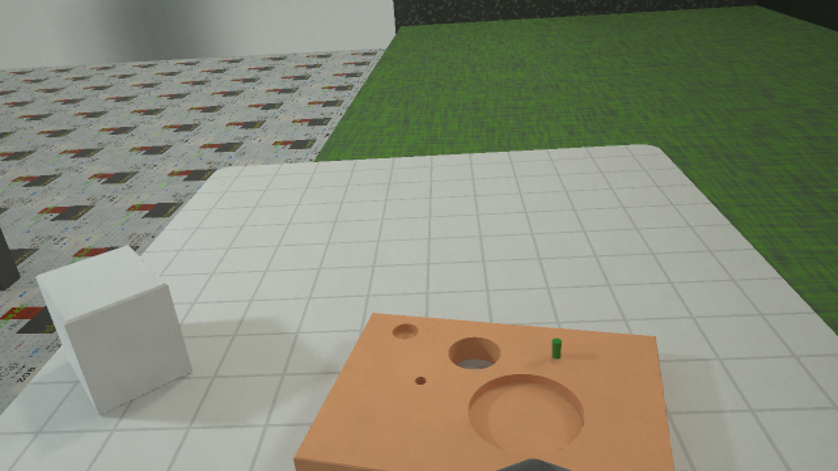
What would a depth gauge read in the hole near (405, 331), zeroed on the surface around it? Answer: ~0.4 cm
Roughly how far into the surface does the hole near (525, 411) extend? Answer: ~0.5 cm
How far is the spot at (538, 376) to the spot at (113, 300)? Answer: ~18.4 cm
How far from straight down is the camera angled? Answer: ~63°
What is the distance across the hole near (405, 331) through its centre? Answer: ~1.3 cm
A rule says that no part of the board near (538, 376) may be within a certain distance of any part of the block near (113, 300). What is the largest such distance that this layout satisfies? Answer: ~7.8 cm
